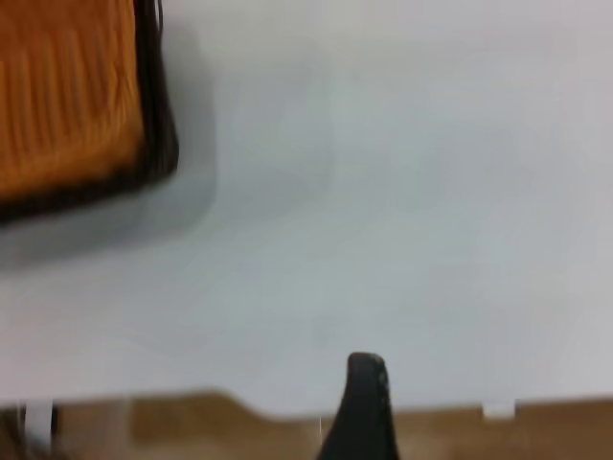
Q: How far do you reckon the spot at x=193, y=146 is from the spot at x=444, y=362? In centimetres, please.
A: 27.2 cm.
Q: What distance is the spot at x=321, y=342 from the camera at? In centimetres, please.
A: 44.6 cm.
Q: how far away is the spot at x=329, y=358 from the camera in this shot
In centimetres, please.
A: 44.2 cm.
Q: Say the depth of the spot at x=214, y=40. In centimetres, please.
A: 52.8 cm.
